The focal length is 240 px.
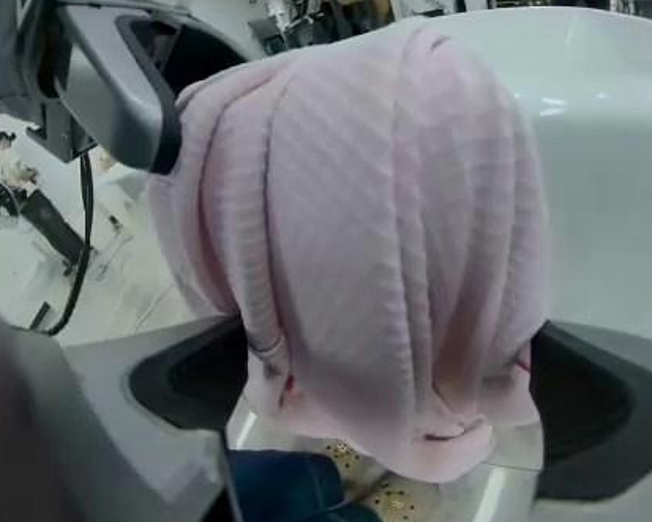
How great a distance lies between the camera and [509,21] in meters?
0.263

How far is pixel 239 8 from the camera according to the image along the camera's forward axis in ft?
8.781

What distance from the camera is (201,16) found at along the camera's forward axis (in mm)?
2381

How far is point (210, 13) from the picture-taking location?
2.442m

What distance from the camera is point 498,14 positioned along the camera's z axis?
0.279 metres

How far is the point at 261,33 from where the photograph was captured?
296.8 centimetres
